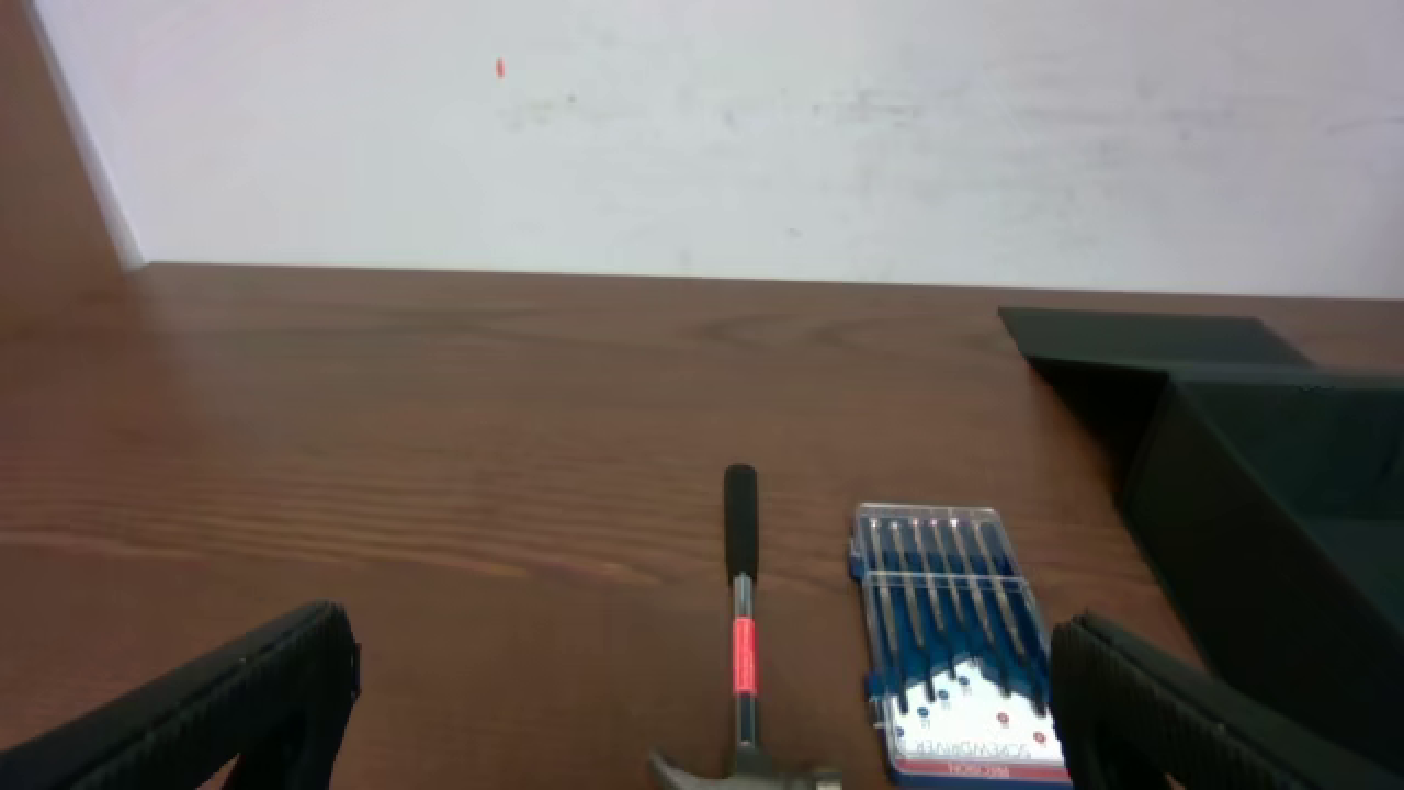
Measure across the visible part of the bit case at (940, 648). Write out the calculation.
Actual size ≈ 7.2 cm
Endpoints: (871, 659), (1043, 632)
Size in the image = √((1043 − 871)² + (659 − 632)²) = 174 px
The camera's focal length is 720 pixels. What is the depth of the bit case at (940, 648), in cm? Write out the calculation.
Depth = focal length × actual size ÷ size in the image = 720 × 7.2 ÷ 174 = 29.8 cm
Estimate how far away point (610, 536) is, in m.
0.351
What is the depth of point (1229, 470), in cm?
27.5
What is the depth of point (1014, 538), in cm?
34.9
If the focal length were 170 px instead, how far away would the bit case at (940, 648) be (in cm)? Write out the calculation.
Depth = focal length × actual size ÷ size in the image = 170 × 7.2 ÷ 174 = 7.0 cm
